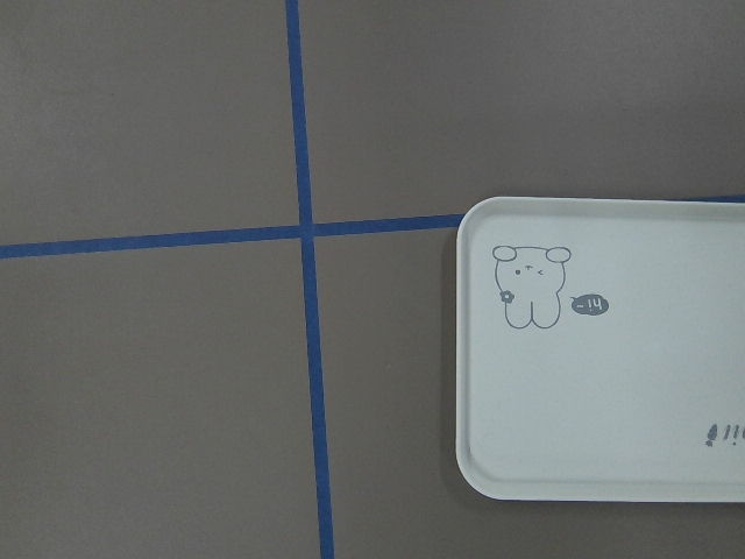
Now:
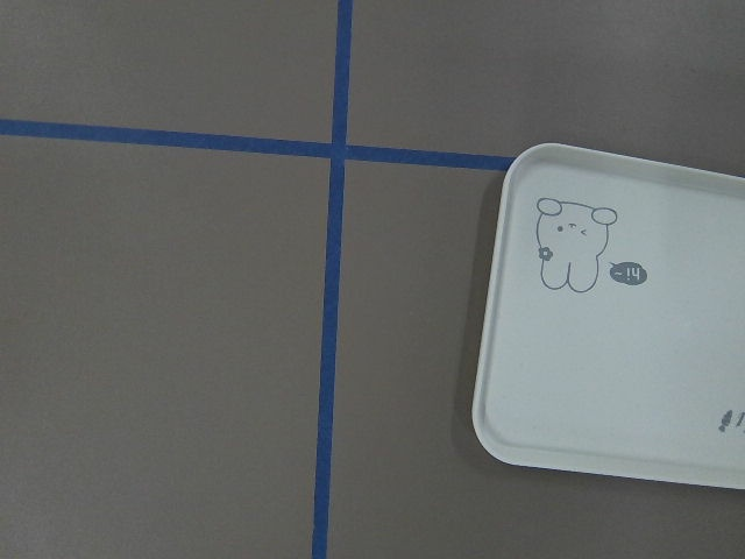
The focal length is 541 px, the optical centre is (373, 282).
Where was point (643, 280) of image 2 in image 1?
[605, 309]
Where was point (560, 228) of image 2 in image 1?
[518, 272]
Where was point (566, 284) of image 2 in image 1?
[531, 323]
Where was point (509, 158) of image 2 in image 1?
[461, 215]
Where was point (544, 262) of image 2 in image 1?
[506, 305]
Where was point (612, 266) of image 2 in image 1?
[573, 299]
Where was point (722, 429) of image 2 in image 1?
[709, 443]
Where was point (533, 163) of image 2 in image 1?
[483, 216]
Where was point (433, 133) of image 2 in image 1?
[389, 202]
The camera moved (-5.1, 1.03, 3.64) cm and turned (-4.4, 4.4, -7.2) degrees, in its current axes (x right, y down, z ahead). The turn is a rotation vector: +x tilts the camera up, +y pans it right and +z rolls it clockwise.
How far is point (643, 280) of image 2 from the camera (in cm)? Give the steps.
In image 1: (605, 309)
Lens distortion: small
With the camera's turn undone = (605, 309) rotated by (4.4, -4.4, 7.2) degrees = (554, 293)
Parallax in x = 554 − 643 = -89 px
Pixels from centre = 554 − 373 = 181 px
Depth = (focal length × move right − pixels from centre × move ahead) ÷ parallax = (541 × (-5.1) − 181 × 3.64) ÷ (-89) = (-2759.1 − 658.84) ÷ (-89) = -3417.94 ÷ (-89) = 38.4 cm
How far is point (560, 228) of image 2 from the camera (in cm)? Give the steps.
In image 1: (518, 272)
Lens distortion: small
With the camera's turn undone = (518, 272) rotated by (4.4, -4.4, 7.2) degrees = (477, 246)
Parallax in x = 477 − 560 = -83 px
Pixels from centre = 477 − 373 = 104 px
Depth = (focal length × move right − pixels from centre × move ahead) ÷ parallax = (541 × (-5.1) − 104 × 3.64) ÷ (-83) = (-2759.1 − 378.56) ÷ (-83) = -3137.66 ÷ (-83) = 37.8 cm
